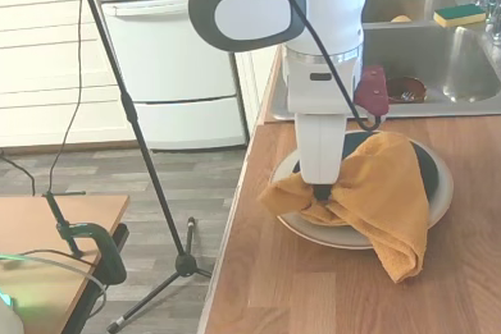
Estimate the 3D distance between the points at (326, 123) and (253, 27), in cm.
11.7
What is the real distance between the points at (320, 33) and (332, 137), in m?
0.103
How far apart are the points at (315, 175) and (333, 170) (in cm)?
2.0
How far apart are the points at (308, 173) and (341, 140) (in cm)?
5.1
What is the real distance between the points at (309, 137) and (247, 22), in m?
0.127
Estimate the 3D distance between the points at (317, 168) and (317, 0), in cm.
16.6
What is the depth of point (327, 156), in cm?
49.7
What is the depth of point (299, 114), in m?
0.496
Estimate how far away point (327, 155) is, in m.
0.496
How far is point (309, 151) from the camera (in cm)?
49.7
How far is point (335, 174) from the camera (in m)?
0.507
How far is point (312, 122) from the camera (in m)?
0.491
